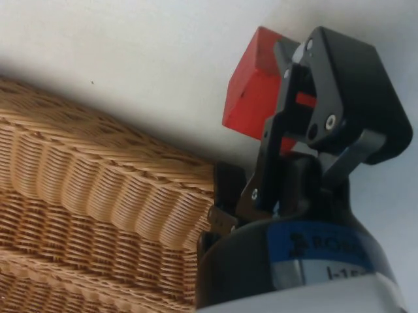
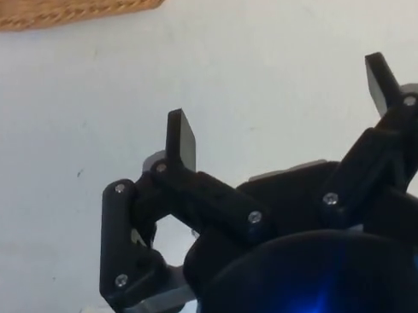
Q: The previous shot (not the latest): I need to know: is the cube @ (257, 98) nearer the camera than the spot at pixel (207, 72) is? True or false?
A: True.
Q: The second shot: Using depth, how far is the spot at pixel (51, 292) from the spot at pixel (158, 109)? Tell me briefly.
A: About 0.371 metres.
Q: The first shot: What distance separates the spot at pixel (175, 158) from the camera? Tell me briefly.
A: Somewhere near 0.320 metres.
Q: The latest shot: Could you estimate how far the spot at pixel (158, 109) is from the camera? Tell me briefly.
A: Depth: 0.611 metres.
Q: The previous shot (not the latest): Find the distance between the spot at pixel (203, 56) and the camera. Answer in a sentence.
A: The depth is 0.271 metres.
